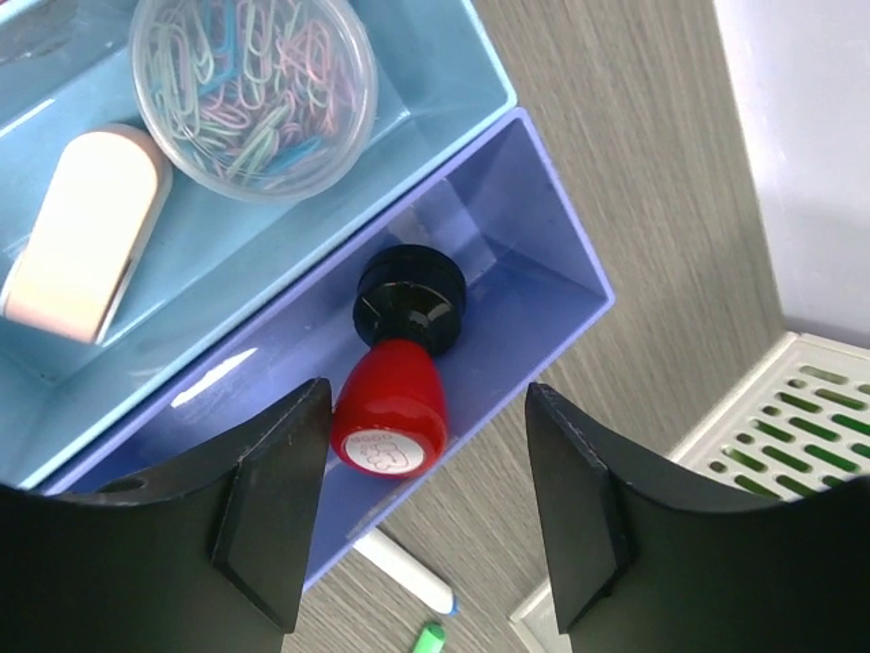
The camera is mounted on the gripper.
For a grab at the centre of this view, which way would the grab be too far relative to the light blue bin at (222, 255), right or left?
right
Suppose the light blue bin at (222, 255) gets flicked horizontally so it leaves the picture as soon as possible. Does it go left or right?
left
